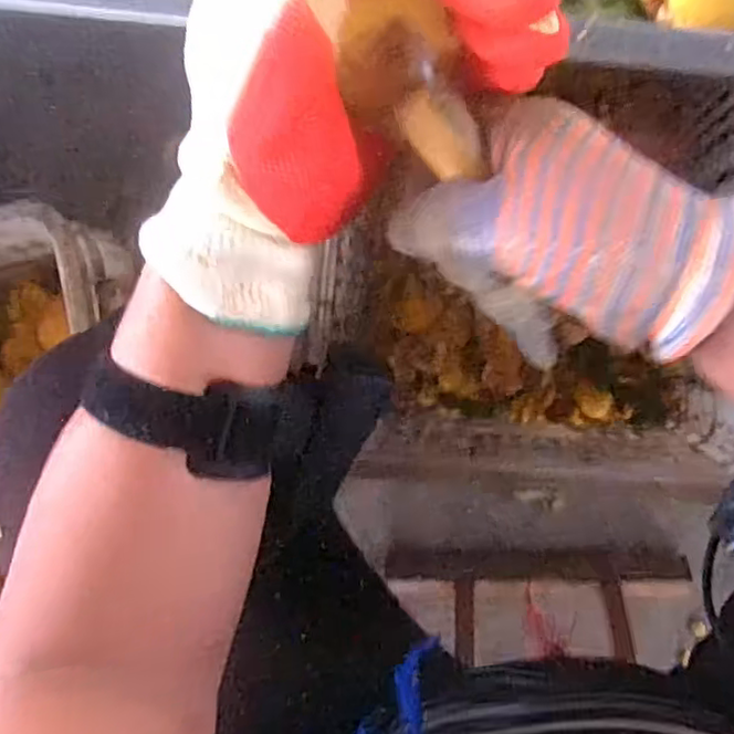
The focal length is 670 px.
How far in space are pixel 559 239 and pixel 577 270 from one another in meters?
0.01

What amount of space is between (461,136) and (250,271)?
3.52 inches

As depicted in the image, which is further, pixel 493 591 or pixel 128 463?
pixel 493 591

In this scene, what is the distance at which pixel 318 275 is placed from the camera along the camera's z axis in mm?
504

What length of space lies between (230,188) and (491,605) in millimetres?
611

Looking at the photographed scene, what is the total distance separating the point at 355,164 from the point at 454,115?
3.9cm

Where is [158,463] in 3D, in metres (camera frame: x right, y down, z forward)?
(-0.073, 0.032, 0.254)

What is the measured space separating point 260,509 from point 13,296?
1.706 ft

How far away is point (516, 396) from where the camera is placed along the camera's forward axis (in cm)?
68.2

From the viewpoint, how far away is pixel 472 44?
8.52 inches

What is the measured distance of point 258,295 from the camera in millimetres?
247

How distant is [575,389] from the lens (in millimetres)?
672

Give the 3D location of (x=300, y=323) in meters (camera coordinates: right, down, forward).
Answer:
(-0.026, -0.019, 0.271)

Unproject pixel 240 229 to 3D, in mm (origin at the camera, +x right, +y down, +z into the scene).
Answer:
(-43, -49, 234)

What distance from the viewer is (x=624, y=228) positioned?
0.669 ft

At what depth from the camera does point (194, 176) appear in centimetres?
23.3

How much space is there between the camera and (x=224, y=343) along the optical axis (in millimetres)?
254

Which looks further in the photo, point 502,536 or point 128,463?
point 502,536

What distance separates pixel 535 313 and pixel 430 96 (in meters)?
0.09

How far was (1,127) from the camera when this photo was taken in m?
0.89
